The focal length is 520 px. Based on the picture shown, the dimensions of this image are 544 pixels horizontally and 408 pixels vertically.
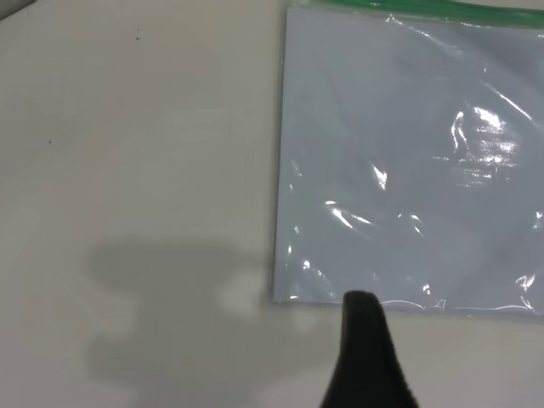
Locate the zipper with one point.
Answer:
(424, 9)

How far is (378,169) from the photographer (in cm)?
38.2

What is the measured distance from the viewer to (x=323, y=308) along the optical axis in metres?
0.115

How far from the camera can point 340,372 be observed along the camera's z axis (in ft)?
0.303

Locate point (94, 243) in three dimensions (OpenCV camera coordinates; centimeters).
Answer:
(-12.2, 2.2, 34.8)

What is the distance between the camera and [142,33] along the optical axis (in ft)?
1.213

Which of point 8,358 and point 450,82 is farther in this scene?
point 450,82

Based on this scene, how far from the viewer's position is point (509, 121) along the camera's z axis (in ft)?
1.308

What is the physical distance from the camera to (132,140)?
0.360 metres

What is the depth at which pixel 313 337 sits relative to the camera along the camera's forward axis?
362 mm

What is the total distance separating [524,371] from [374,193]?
17.0 cm

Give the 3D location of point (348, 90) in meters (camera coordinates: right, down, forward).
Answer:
(0.052, -0.088, 0.384)

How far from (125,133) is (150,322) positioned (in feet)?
0.427

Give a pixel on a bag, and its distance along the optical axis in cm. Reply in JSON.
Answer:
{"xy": [408, 162], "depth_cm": 38.6}

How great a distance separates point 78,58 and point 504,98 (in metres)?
0.312

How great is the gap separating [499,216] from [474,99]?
90mm

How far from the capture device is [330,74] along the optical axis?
38.3 centimetres
